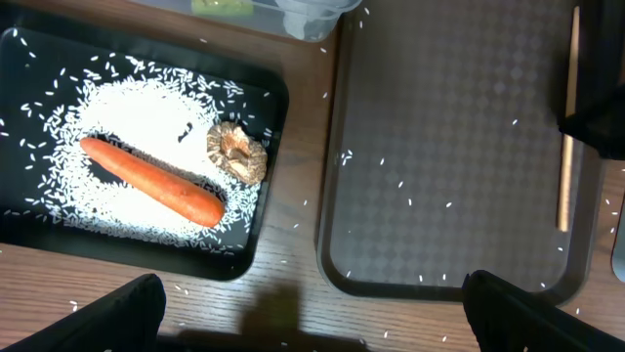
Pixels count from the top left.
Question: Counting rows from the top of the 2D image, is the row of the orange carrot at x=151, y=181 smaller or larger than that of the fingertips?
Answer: Smaller.

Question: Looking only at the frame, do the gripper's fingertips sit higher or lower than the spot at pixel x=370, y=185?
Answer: Lower.

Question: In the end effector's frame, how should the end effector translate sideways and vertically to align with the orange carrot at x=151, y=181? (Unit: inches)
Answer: left 5.6, down 2.1

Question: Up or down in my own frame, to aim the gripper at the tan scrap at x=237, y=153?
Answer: down

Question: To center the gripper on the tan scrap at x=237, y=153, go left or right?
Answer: left

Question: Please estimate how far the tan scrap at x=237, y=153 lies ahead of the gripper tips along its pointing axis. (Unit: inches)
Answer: 7.7

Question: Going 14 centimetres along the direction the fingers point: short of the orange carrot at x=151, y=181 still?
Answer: Yes.

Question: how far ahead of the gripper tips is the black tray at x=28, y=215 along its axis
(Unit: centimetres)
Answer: 16.9

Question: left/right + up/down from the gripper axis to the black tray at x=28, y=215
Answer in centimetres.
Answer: left 26.0, down 8.5

